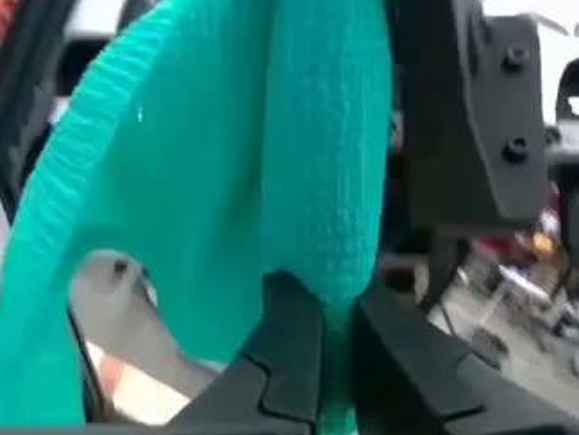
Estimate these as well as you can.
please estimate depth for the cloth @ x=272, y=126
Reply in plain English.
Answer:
It's 10.5 centimeters away.
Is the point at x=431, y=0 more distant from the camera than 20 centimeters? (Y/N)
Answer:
N
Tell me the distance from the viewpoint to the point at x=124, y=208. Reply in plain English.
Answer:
Close to 12.5 centimeters.
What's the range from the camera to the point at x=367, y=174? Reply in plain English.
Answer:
About 10.2 centimeters from the camera.
